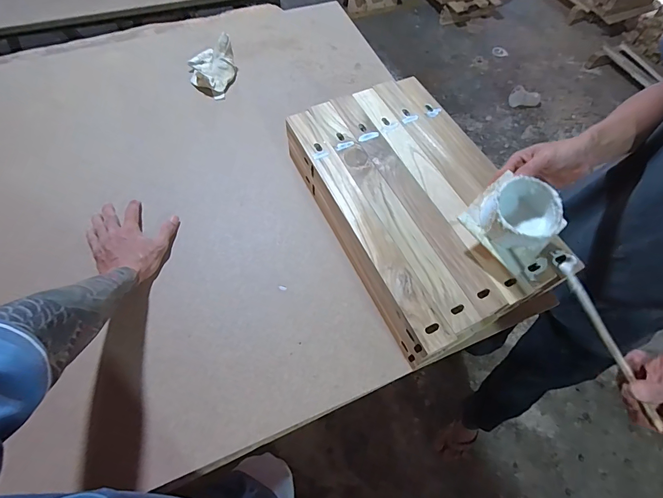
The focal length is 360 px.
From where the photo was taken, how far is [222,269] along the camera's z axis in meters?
0.581

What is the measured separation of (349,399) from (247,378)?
0.146 meters

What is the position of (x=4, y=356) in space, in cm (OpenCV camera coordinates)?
(-23.0, 7.6, 25.0)

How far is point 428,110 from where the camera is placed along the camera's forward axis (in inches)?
25.27

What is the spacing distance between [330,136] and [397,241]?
0.742 feet

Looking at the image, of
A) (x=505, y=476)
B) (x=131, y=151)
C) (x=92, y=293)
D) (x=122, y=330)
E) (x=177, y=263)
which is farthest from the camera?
(x=505, y=476)

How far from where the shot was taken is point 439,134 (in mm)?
616

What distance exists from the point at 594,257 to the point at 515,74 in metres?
2.048

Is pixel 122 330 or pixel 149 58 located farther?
pixel 149 58

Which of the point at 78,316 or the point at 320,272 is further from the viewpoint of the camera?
the point at 320,272

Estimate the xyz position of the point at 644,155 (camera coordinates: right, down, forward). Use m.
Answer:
(0.492, -0.148, 0.559)

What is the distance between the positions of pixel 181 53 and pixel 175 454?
79.5 cm

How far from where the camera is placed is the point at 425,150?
23.57 inches

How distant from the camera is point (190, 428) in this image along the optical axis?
471mm

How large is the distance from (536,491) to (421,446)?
0.410m

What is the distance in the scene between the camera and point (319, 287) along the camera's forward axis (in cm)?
57.3

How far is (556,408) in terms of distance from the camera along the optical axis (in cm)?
134.9

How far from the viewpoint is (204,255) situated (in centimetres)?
59.3

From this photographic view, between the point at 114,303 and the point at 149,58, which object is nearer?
the point at 114,303

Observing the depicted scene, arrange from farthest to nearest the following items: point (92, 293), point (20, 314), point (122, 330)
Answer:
point (122, 330) → point (92, 293) → point (20, 314)

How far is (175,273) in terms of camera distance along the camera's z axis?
57.5cm

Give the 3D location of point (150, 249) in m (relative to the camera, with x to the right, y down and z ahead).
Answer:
(-0.284, 0.000, 0.560)

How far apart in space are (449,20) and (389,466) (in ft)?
8.384
